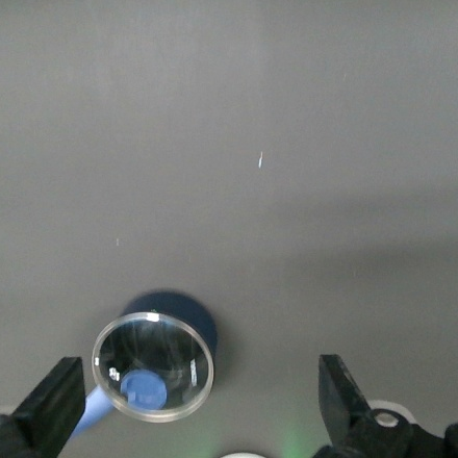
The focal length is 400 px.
> How much is the width of the blue pot? Answer in cm. Round it.
roughly 17 cm
> Find the distance between the blue pot and the camera. Answer in cm. Round it.
roughly 55 cm
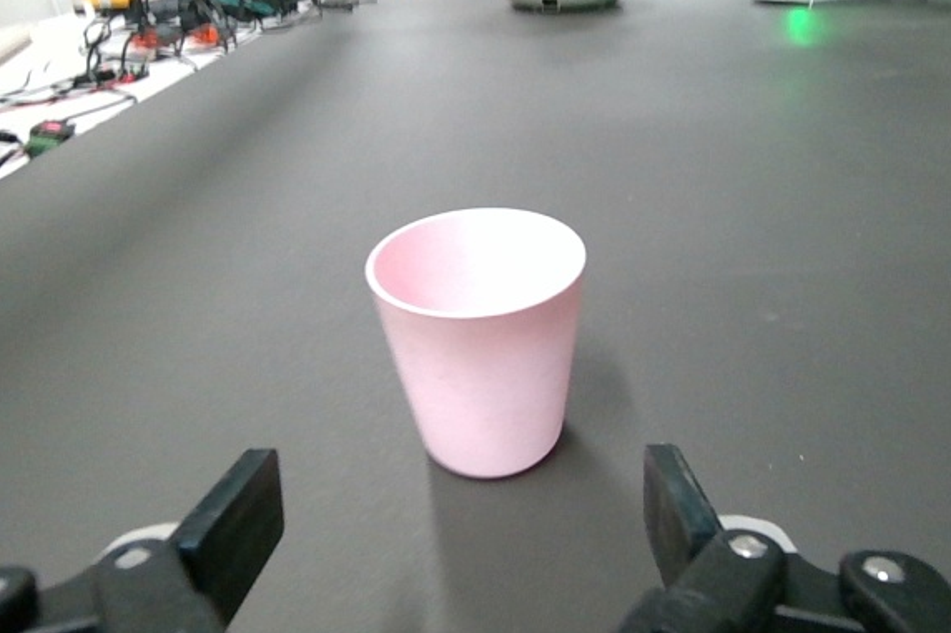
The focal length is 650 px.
> How much is the width of the cup? Answer in cm. Round it.
roughly 7 cm
> Find the distance between the cup and the camera. Answer in cm. Round it.
roughly 20 cm
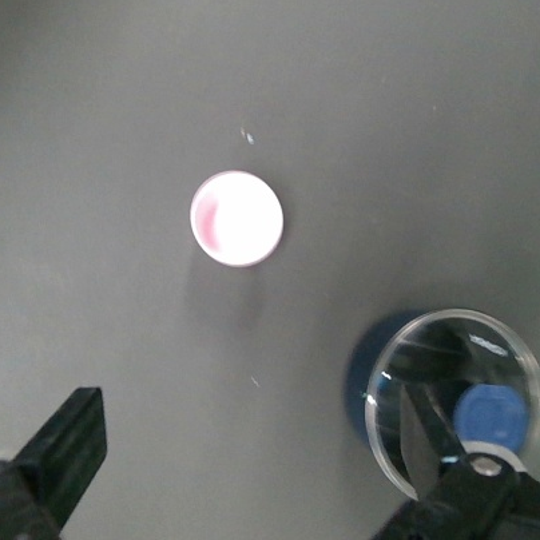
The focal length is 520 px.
> Find the distance between the cup and the camera. Answer in cm. Round it.
roughly 44 cm
